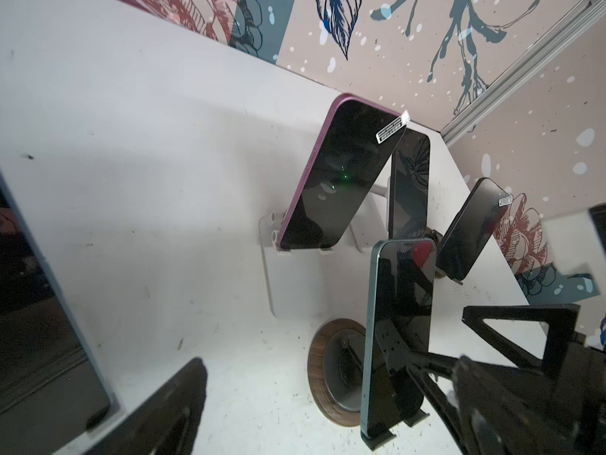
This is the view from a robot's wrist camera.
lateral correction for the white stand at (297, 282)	left
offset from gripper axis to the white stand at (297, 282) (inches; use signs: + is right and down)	-1.3, 3.8
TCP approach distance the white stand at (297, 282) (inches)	6.5
